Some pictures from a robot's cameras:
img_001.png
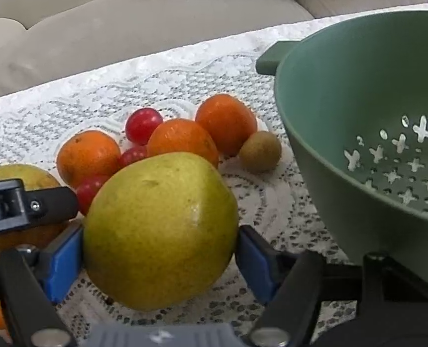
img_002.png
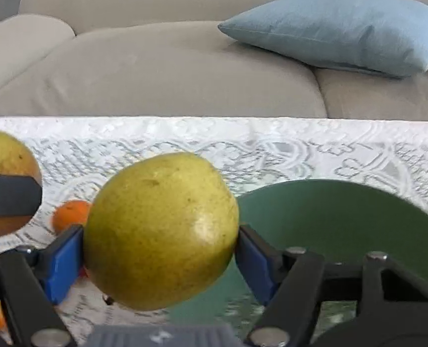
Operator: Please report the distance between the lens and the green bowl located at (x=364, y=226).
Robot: The depth is 0.276 m.
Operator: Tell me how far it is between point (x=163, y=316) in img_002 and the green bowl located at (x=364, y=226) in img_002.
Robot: About 0.174 m.
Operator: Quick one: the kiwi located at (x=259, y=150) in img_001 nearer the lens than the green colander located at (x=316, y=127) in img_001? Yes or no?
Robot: No
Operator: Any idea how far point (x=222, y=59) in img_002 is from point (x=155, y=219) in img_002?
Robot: About 0.679 m apart.
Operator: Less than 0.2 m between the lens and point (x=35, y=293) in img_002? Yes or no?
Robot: Yes
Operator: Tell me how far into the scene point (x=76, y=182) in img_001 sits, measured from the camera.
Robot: Depth: 0.247 m.
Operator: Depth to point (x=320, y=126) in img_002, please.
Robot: That's 0.528 m.
